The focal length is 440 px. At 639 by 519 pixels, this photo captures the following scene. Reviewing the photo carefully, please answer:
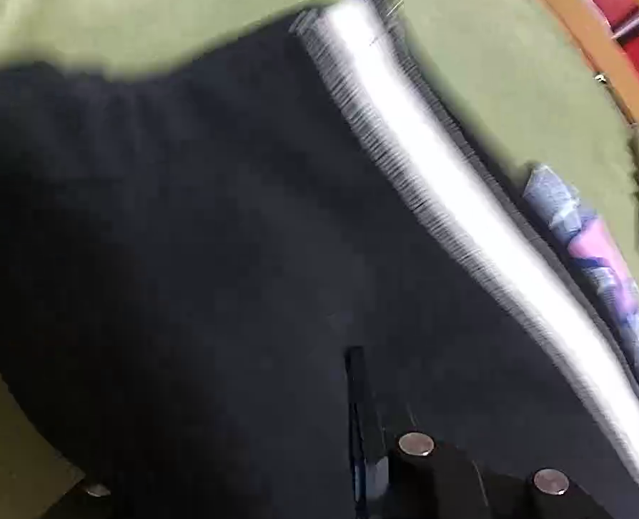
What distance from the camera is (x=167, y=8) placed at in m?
0.152

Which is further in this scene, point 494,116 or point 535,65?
point 535,65

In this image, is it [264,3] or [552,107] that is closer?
[264,3]

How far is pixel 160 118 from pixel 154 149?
1.4cm

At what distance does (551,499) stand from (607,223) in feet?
1.445

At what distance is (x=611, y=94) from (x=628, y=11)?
1220mm

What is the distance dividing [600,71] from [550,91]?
35.2 centimetres

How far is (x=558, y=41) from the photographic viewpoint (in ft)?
1.894

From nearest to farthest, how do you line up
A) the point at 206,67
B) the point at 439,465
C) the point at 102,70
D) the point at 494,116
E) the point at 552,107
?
1. the point at 439,465
2. the point at 102,70
3. the point at 206,67
4. the point at 494,116
5. the point at 552,107

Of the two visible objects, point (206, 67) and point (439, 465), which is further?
point (206, 67)

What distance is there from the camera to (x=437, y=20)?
0.325 m

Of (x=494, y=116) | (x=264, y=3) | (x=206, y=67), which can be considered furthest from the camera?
(x=494, y=116)

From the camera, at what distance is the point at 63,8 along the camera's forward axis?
0.122 m

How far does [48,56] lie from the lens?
114 millimetres

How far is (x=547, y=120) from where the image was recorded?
1.315 feet

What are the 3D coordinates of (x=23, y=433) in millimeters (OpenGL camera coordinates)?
(-69, -41, -80)

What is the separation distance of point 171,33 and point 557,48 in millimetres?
638

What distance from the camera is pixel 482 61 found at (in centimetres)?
34.7

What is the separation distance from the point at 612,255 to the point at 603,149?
27.1cm

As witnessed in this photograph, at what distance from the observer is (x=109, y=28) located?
5.19 inches

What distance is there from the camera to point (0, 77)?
0.331 feet

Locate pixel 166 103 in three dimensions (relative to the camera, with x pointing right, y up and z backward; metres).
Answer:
(-0.052, 0.053, -0.138)

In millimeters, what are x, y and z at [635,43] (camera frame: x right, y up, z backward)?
(1350, 916, -1362)
